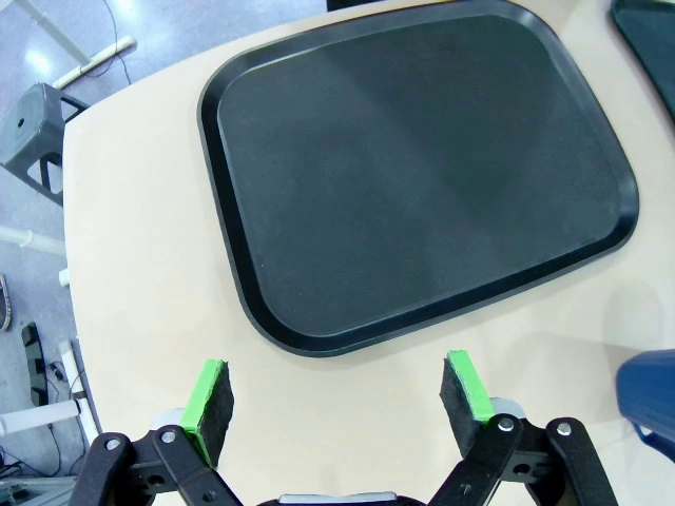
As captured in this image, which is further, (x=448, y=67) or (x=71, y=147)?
(x=71, y=147)

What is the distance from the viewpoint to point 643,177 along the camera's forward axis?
269mm

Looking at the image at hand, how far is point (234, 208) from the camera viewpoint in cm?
28.2

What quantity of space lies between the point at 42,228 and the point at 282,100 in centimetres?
152.6

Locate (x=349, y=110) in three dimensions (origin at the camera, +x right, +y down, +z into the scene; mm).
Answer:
(10, -120, 290)

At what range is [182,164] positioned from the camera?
29.8 cm

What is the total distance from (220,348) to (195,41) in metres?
1.521

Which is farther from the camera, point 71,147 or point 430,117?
point 71,147

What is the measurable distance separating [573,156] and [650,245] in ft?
0.362

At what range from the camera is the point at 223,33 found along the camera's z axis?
1.327 meters

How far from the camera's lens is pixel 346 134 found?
287 mm

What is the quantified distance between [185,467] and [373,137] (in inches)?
10.26

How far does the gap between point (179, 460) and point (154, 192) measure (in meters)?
0.265

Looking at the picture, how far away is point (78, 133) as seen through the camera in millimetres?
315

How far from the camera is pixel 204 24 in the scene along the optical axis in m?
1.343

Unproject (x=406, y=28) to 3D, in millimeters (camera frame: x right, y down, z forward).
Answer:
(64, -210, 301)

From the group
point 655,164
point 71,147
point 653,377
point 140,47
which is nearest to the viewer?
point 653,377

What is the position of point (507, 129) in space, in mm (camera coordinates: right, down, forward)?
(141, -107, 280)

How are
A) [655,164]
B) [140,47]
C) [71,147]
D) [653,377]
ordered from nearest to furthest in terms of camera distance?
[653,377], [655,164], [71,147], [140,47]

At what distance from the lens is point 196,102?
307 mm

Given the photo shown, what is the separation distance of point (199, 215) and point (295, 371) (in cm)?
14.2

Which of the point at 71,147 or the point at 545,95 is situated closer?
the point at 545,95

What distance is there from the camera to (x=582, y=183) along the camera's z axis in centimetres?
26.9
